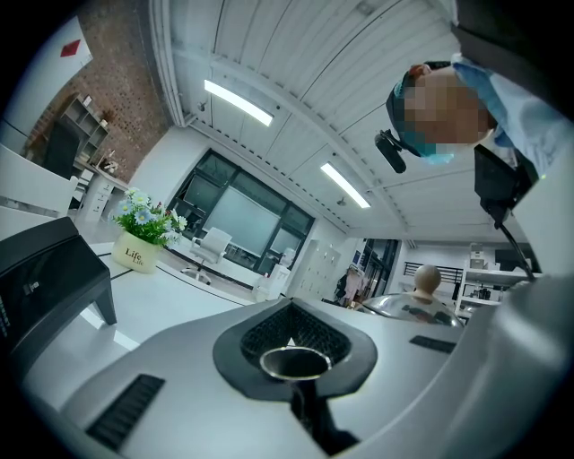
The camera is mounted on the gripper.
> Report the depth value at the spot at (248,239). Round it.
Looks like 337 centimetres.
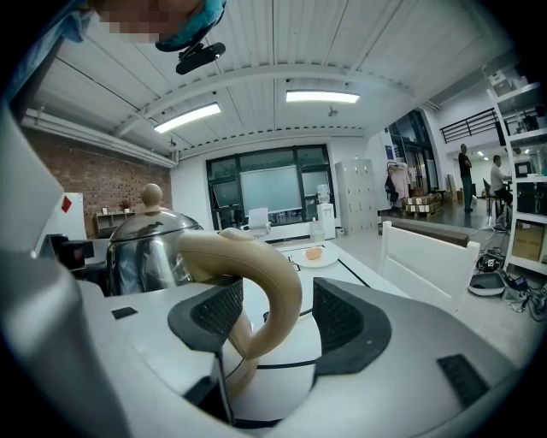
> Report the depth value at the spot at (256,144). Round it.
Looks like 318 centimetres.
